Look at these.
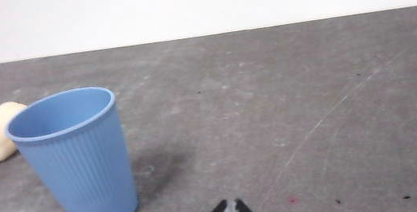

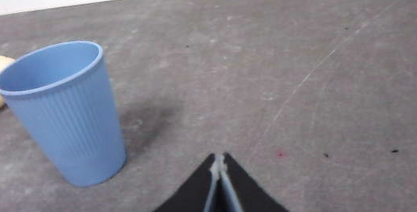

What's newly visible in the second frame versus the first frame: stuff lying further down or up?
down
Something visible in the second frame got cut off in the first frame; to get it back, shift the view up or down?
down
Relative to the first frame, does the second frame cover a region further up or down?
down
